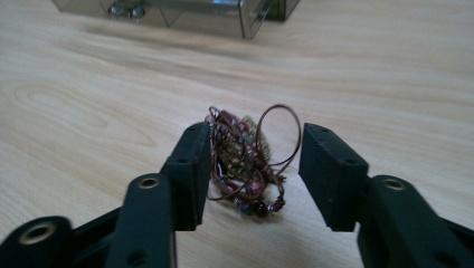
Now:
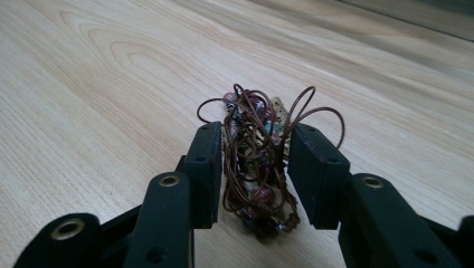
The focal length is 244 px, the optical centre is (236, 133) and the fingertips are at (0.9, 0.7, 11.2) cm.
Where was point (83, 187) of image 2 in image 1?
out of view
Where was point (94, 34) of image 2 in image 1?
[2, 85]
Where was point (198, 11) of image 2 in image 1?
[87, 53]
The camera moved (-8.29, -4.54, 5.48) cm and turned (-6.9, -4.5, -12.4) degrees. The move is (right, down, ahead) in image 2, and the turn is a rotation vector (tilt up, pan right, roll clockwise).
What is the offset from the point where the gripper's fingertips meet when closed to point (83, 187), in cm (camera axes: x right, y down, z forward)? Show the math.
In image 1: out of view, so can't triangulate
Estimated depth ≈ 12.5 cm
Right of the camera = (x − centre x) × depth ÷ focal length = (83 − 236) × 12.5 ÷ 244 = -7.8 cm
Down from the camera = (y − centre y) × depth ÷ focal length = (187 − 133) × 12.5 ÷ 244 = 2.8 cm
Offset = (right, down, depth) − fingertips = (-7.8, 2.8, 12.5) − (0.9, 0.7, 11.2) = (-8.7, 2.1, 1.3) cm
If I closed now, would that point be between the fingertips? no
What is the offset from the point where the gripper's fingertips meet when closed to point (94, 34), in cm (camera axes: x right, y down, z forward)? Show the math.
In image 1: (2, 85)
Lens distortion: small
Without the rotation = (2, 85) rotated by (6.9, 4.5, 12.4) degrees = (45, 12)
Disparity in x = 45 − 94 = -49 px
Pixels from centre = 45 − 236 = -191 px
Depth = (focal length × move right − pixels from centre × move ahead) ÷ disparity = (244 × (-8.29) − (-191) × 5.48) ÷ (-49) = (-2022.76 − (-1046.68)) ÷ (-49) = -976.08 ÷ (-49) = 19.9 cm
Right of the camera ≈ -11.8 cm
Down from the camera ≈ -8.2 cm
Offset = (right, down, depth) − fingertips = (-11.8, -8.2, 19.9) − (0.9, 0.7, 11.2) = (-12.7, -8.9, 8.7) cm
If I closed now, would that point be between the fingertips? no
